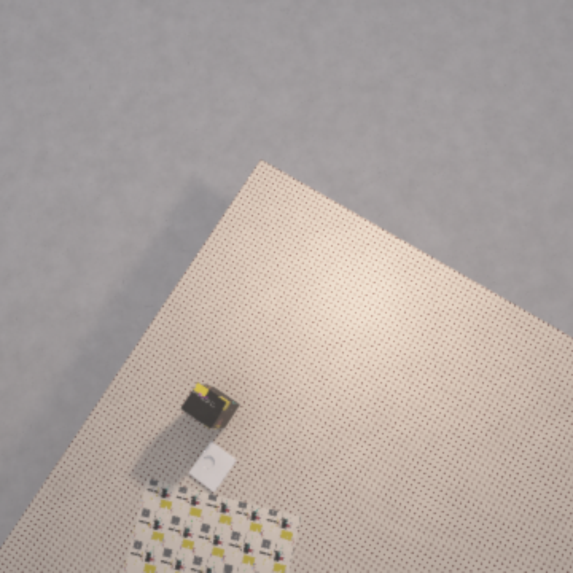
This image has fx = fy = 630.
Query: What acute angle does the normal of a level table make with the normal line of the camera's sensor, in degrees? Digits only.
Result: 12
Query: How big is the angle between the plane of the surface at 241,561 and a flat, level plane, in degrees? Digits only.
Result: 0
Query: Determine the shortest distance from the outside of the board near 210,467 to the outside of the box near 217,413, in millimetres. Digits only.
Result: 33
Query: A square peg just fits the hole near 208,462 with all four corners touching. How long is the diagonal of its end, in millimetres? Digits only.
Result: 24
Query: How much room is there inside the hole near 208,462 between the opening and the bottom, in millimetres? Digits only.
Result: 7
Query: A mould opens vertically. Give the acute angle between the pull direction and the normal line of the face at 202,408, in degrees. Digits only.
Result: 0
